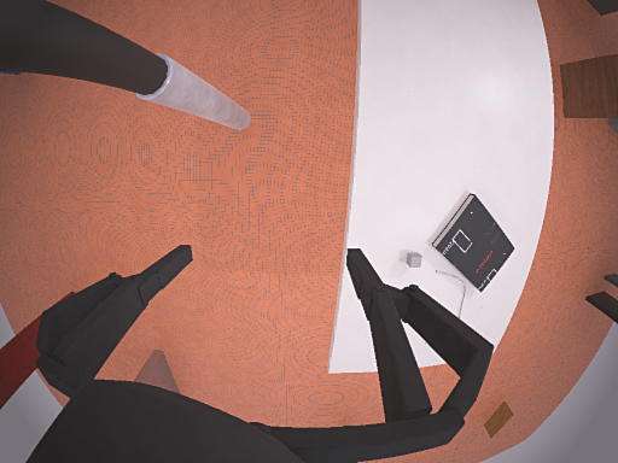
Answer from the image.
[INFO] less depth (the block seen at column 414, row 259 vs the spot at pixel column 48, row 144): block seen at column 414, row 259
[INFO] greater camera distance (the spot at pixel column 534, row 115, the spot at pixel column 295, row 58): spot at pixel column 295, row 58
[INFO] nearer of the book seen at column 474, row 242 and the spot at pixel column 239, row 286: book seen at column 474, row 242
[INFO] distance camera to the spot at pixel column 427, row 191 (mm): 399
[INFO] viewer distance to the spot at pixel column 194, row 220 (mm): 1044
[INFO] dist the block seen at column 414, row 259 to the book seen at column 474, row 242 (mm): 138
